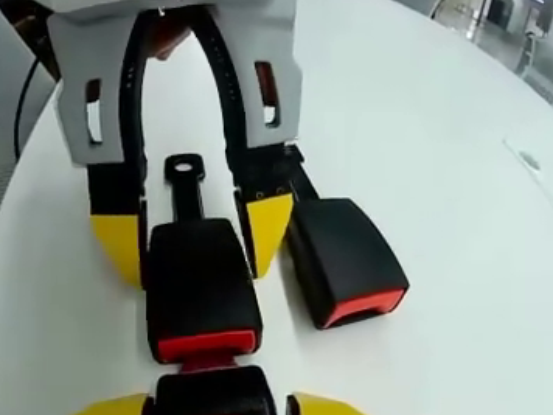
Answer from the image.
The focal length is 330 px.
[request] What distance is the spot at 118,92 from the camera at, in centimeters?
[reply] 10 centimeters
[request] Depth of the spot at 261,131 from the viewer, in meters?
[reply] 0.13 meters
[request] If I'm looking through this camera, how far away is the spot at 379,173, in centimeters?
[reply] 27 centimeters
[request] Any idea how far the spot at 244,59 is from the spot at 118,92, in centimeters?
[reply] 5 centimeters
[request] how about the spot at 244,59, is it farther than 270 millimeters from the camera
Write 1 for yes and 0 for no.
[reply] 0
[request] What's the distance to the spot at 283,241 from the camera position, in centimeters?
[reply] 20 centimeters
